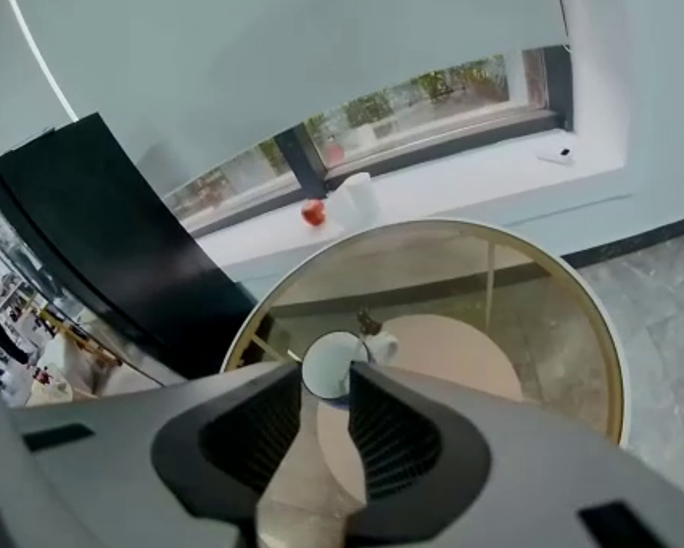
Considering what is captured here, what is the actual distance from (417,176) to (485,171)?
8.15 inches

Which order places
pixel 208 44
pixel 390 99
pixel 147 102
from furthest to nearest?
pixel 390 99, pixel 147 102, pixel 208 44

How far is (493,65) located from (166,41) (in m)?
1.122

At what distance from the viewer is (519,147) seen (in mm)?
608

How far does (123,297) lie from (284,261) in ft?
1.588

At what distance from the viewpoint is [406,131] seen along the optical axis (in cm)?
86.4

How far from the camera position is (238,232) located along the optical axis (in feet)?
3.235

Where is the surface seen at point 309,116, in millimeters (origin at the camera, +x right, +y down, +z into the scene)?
(-89, -446, 605)

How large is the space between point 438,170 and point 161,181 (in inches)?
41.89

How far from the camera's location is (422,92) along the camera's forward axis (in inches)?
30.21

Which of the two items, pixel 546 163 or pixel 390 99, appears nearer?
pixel 546 163

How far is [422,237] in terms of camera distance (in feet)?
1.633

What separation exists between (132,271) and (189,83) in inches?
23.34

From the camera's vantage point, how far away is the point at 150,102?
1.871 ft

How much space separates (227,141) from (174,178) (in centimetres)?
32.5

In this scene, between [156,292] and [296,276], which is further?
[156,292]

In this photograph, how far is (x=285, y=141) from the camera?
0.714 meters

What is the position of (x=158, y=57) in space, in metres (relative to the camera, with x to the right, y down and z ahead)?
(-0.566, -0.654, 0.460)

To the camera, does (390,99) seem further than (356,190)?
Yes

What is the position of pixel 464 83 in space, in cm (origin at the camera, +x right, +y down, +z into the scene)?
(47.8, -70.8, 71.0)

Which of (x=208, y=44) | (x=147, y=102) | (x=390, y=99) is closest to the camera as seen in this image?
(x=208, y=44)

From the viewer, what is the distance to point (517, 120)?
2.033 ft

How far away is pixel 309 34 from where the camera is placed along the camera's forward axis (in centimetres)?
43.8
